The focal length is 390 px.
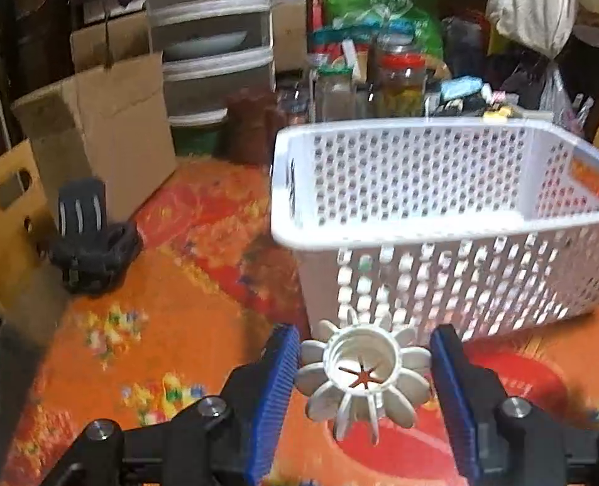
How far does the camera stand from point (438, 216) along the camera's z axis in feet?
1.374

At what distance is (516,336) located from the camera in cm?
28.2

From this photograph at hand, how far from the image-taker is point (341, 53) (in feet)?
3.569

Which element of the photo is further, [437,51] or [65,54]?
[437,51]

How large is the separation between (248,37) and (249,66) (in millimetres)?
67

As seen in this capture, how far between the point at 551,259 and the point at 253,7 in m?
0.617

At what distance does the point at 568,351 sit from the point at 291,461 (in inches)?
9.32

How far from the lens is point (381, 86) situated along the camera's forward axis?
69.5 cm

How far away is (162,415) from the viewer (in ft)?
0.840

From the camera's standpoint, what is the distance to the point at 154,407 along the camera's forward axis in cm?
26.2

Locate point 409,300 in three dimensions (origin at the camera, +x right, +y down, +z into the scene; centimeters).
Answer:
(6.7, 3.6, 23.1)

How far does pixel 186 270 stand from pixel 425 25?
110.0 centimetres

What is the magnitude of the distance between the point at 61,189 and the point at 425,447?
42.8 centimetres

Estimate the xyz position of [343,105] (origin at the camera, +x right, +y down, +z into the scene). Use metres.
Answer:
(0.067, -0.223, 0.599)

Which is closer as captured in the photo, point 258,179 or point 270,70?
point 258,179

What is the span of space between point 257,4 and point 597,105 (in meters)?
1.063

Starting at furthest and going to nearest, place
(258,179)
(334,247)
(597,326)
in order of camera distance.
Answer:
(258,179), (597,326), (334,247)

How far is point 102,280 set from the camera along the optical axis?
0.372 m

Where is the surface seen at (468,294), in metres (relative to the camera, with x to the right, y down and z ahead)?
(0.109, 0.034, 0.234)

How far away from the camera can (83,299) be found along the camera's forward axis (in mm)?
371

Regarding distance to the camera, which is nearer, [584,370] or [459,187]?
[584,370]

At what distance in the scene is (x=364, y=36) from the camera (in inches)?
41.61

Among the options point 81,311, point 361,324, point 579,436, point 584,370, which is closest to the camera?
point 579,436
